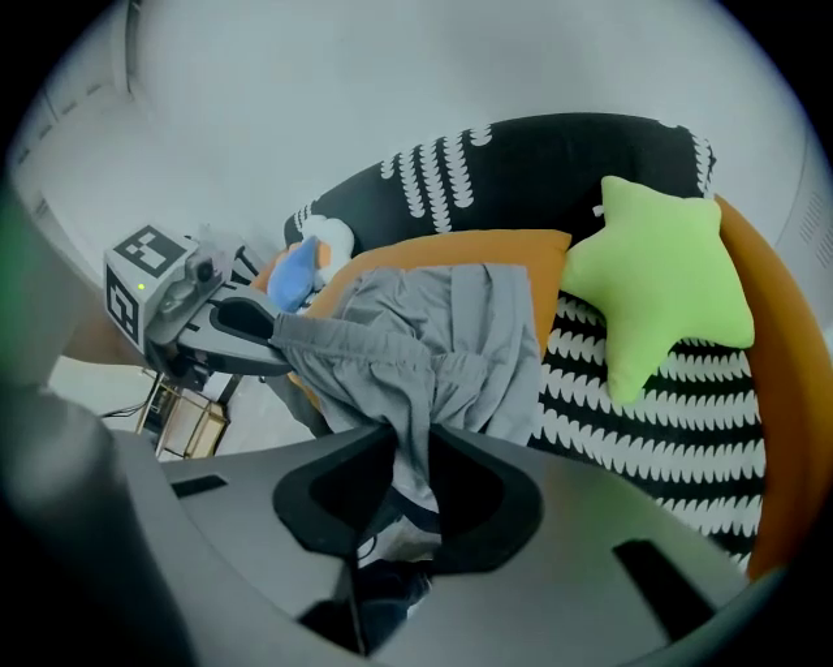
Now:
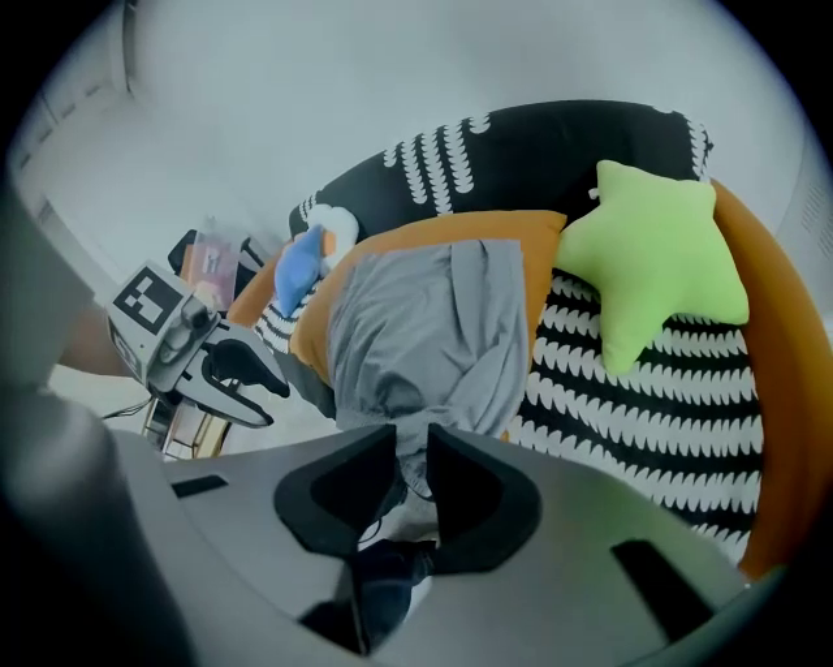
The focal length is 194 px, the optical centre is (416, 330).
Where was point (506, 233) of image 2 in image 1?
[510, 254]
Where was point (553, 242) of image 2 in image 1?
[559, 264]
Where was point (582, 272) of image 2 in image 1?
[587, 295]
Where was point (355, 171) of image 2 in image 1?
[352, 182]
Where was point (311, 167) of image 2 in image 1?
[308, 177]
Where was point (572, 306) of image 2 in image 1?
[576, 330]
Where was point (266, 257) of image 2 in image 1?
[260, 265]
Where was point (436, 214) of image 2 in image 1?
[434, 229]
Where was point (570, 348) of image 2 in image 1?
[575, 376]
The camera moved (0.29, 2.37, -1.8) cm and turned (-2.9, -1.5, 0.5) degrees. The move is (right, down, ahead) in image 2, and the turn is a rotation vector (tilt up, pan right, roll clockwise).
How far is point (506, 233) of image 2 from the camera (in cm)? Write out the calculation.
Match in image 1: (510, 254)
Lens distortion: too large to triangulate
Estimated depth ≈ 24.3 cm
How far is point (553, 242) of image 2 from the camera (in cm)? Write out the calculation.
Match in image 1: (559, 264)
Lens distortion: too large to triangulate
Estimated depth ≈ 23.5 cm
